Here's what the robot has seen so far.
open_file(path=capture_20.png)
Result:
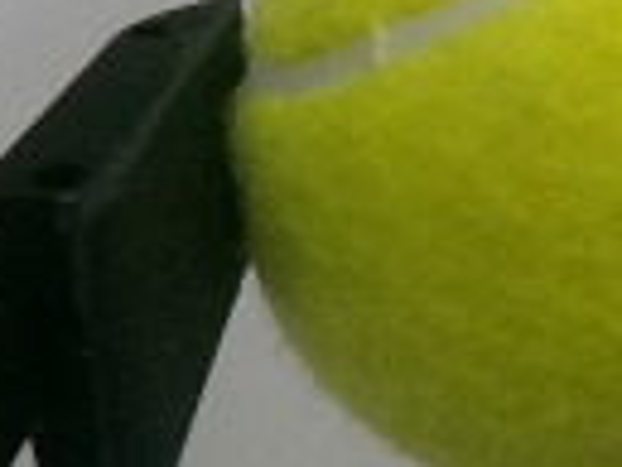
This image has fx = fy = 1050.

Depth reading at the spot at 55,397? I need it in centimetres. 8.1
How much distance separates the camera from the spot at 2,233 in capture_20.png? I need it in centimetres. 7.6
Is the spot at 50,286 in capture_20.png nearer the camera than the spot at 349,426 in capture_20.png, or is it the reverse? spot at 50,286 in capture_20.png
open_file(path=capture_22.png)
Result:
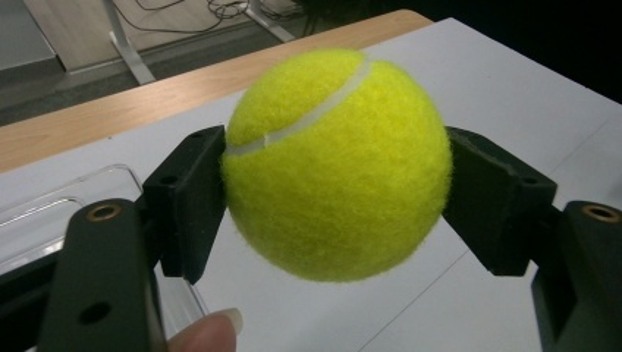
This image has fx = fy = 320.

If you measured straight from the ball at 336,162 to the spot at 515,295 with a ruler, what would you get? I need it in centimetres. 27.5
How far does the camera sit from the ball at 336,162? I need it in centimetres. 6.3
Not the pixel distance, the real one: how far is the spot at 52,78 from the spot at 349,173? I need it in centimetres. 188.0
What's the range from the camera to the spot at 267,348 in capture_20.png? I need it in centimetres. 20.8
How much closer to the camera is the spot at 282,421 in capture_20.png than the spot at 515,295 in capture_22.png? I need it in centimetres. 5.9
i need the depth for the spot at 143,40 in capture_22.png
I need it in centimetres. 172.0
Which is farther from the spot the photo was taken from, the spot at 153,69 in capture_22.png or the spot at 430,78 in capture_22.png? spot at 153,69 in capture_22.png
